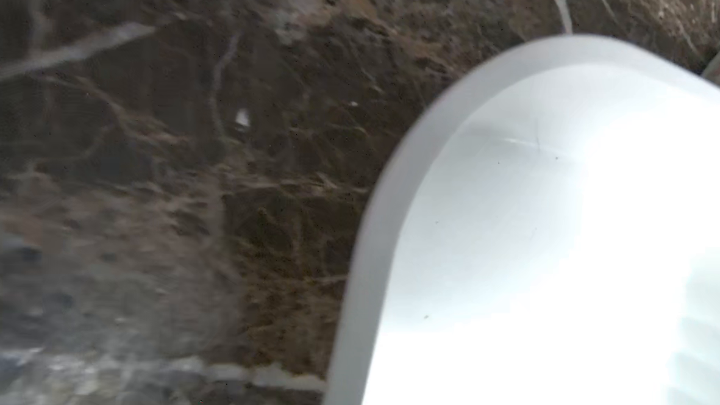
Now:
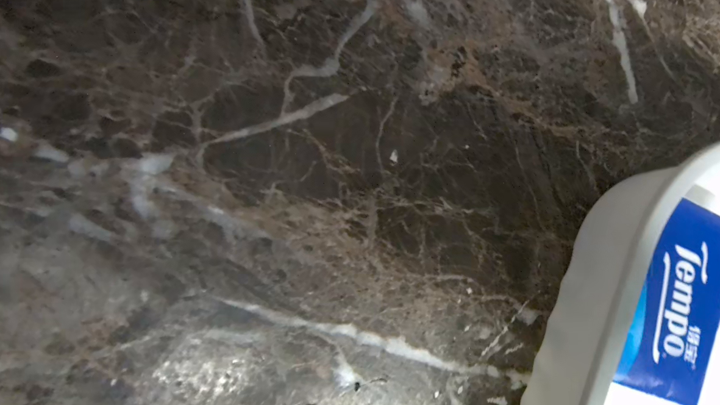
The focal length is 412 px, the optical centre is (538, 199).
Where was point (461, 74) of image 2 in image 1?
[340, 1]
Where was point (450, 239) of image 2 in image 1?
[337, 228]
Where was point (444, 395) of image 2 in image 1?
out of view
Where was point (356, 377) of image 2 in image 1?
out of view
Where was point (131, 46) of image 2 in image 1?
out of view
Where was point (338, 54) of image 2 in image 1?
out of view
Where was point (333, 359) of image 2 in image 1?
out of view
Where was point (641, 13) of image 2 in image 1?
out of view
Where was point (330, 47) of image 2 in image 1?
out of view
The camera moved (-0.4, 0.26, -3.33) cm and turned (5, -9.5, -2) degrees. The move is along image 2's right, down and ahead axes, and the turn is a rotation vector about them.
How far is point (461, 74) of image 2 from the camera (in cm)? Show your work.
Match in image 1: (340, 1)
Lens distortion: small, but non-square pixels can throw off triangulation
Depth ≈ 16.1 cm
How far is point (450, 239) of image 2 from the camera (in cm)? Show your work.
Match in image 1: (337, 228)
Lens distortion: small
With the camera's turn undone = (337, 228) rotated by (-5, 9.5, 2) degrees = (413, 256)
Disparity in x = 413 - 450 = -37 px
Pixels from centre = 413 - 538 = -125 px
Depth = (focal length × move right - pixels from centre × move ahead) / disparity = (412 × (-0.4) - (-125) × (-3.33)) / (-37) = (-164.8 - 416.25) / (-37) = -581.05 / (-37) = 15.7 cm
